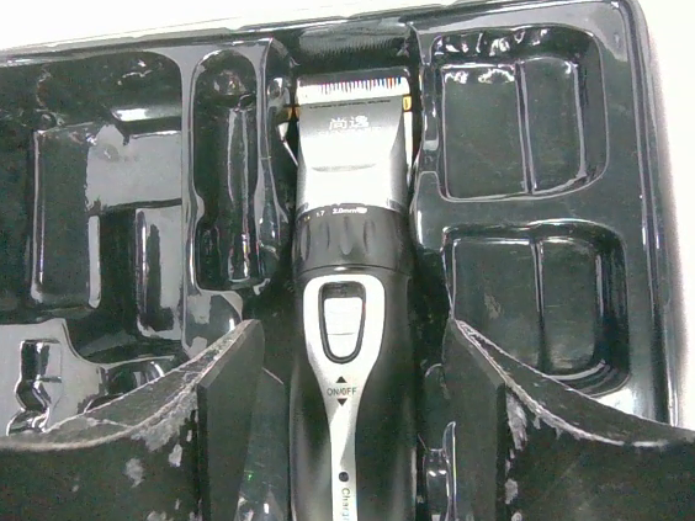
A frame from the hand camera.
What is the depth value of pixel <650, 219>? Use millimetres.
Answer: Around 136 mm
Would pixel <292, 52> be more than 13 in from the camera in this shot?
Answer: No
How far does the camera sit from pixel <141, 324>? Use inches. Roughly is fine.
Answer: Around 8 in
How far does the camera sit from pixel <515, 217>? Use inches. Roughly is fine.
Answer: Around 6 in
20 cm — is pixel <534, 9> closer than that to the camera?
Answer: Yes
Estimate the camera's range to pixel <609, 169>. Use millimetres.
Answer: Around 140 mm
